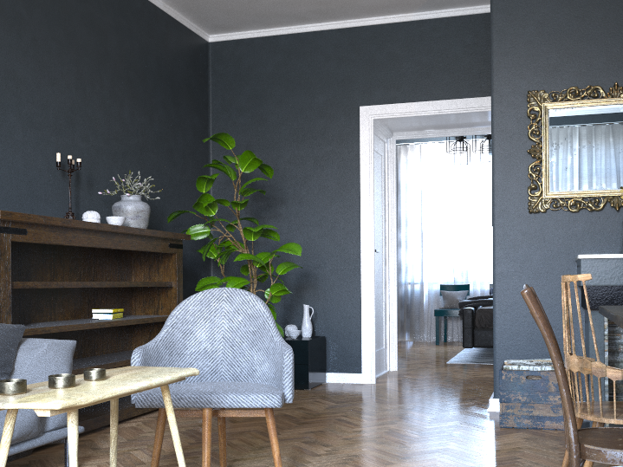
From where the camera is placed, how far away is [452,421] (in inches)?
176

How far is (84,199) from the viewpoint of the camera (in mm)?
4967

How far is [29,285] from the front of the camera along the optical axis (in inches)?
150

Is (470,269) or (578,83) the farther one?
(470,269)

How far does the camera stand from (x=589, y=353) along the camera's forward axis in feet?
13.7

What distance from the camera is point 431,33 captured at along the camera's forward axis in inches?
247

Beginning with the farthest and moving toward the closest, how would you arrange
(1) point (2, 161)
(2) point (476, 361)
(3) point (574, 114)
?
(2) point (476, 361) > (3) point (574, 114) > (1) point (2, 161)

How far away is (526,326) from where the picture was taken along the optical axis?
4.82 metres

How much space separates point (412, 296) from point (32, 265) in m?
7.06

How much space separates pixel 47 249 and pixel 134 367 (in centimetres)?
219

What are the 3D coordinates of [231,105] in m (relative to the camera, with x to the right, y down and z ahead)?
(-0.69, -1.11, 6.77)

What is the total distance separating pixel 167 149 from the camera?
607 cm

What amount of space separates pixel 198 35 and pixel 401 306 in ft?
17.9

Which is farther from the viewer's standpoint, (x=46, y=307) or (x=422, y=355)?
(x=422, y=355)

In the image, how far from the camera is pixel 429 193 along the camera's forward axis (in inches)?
423

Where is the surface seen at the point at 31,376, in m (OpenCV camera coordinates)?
(-1.14, 0.58, 3.13)

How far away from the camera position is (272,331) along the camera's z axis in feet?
10.4

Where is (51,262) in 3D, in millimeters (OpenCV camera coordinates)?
(-1529, 175, 4543)

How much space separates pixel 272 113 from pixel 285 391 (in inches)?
158

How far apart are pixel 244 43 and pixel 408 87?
1.51m

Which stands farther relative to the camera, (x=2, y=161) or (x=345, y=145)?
(x=345, y=145)

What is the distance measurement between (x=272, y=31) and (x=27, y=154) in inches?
113

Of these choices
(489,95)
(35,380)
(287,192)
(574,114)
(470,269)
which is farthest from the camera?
(470,269)
